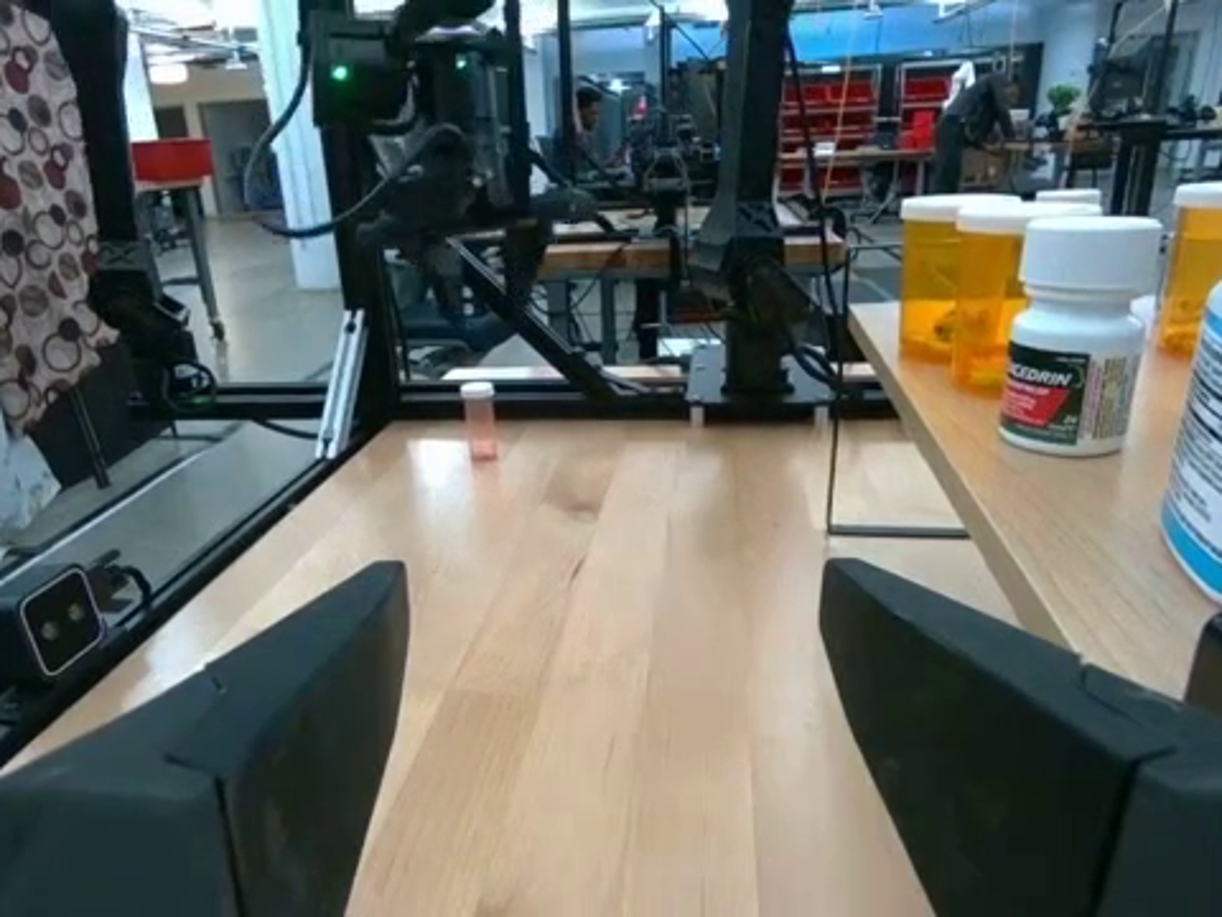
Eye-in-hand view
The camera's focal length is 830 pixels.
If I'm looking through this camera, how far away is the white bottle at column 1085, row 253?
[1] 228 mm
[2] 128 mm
1
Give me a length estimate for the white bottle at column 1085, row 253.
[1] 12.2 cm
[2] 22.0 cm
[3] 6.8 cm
3
